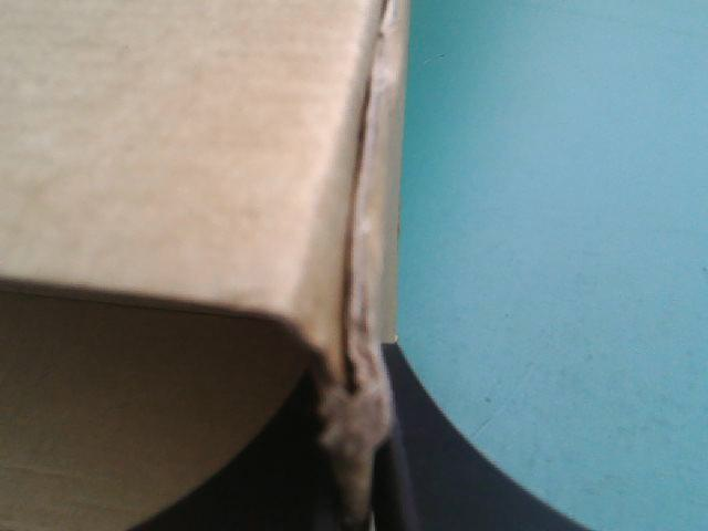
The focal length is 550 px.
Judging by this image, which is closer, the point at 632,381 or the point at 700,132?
the point at 632,381

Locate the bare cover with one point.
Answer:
(188, 144)

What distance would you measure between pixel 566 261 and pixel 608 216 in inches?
1.38

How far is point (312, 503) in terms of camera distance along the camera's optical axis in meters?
0.06

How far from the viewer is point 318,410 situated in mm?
89

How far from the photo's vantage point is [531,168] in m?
0.29

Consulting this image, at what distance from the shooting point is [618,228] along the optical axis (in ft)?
0.88

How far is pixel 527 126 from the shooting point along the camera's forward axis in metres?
0.31

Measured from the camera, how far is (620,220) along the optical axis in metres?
0.27

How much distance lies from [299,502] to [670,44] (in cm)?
36.6

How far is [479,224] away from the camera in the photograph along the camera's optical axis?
10.93 inches

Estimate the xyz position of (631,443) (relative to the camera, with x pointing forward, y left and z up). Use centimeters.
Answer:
(21.8, -11.0, -8.1)

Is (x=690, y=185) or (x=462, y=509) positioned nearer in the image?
(x=462, y=509)

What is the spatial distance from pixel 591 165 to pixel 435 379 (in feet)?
0.48

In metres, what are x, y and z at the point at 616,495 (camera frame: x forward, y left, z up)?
(0.210, -0.100, -0.097)

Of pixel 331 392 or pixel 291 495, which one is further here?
pixel 331 392

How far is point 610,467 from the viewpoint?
21.5 centimetres
